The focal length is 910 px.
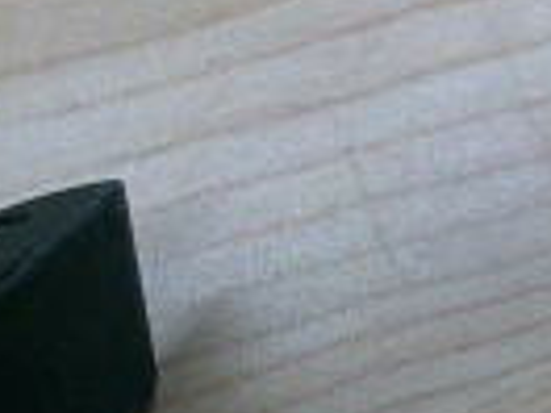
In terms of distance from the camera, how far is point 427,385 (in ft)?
0.32

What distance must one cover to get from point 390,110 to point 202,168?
0.02 meters

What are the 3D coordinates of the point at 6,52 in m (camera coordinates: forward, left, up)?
(0.126, 0.032, 0.019)

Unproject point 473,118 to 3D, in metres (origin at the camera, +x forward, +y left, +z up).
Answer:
(0.108, -0.024, 0.011)

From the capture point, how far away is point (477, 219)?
10.3cm

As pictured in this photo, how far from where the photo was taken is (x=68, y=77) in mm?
122

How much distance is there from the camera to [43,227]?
0.262ft

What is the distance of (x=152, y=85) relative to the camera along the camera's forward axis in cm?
11.9

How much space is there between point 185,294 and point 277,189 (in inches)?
0.62

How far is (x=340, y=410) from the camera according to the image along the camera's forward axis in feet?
0.32

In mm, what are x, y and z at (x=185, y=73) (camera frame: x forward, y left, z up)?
(119, 10, 16)

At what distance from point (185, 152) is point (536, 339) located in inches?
1.86

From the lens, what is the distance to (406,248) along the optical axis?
103mm

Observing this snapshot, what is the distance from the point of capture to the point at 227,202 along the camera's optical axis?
0.11 metres

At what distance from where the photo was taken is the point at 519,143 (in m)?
0.11
